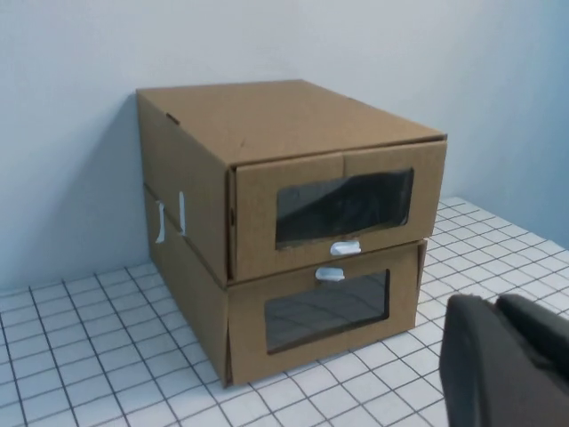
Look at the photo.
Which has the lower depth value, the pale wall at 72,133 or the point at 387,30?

The pale wall at 72,133.

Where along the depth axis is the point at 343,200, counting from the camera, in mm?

593 mm.

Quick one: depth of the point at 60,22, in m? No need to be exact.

0.68 m.

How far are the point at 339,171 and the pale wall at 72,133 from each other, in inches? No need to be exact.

16 in.

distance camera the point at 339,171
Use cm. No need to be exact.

57 cm.

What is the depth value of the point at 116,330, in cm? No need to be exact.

71 cm.

